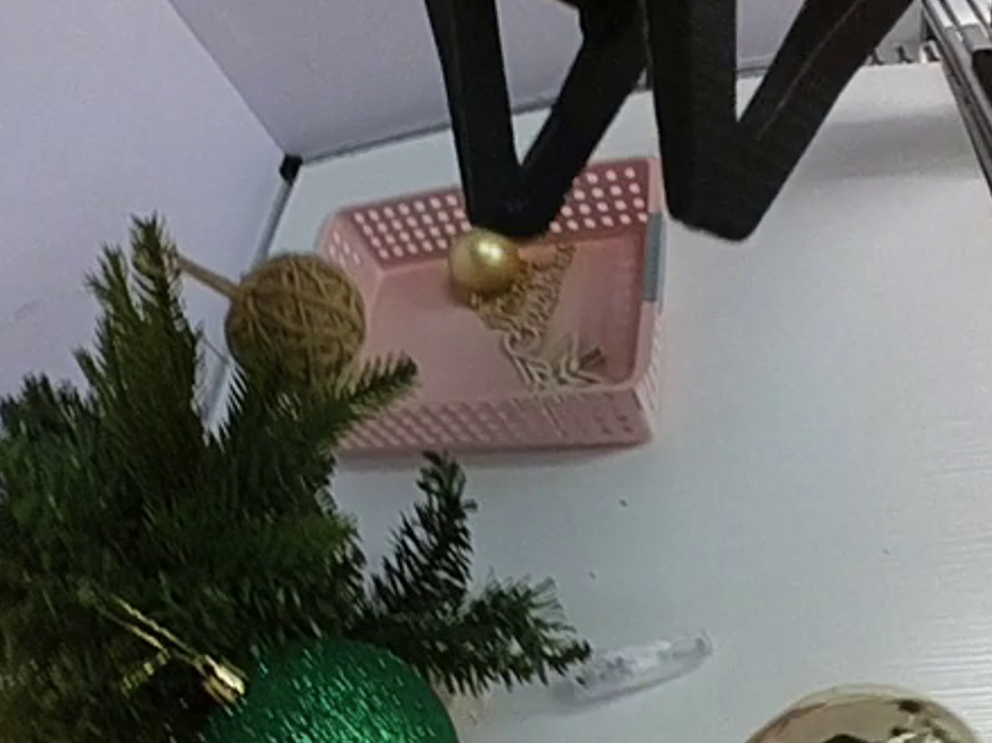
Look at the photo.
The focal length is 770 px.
Input: Would the woven gold ball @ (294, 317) sit on the right once the photo is rotated through 180 degrees?
Output: yes
Input: Does the woven gold ball come before or after the image centre in a right-to-left scan?
Output: after
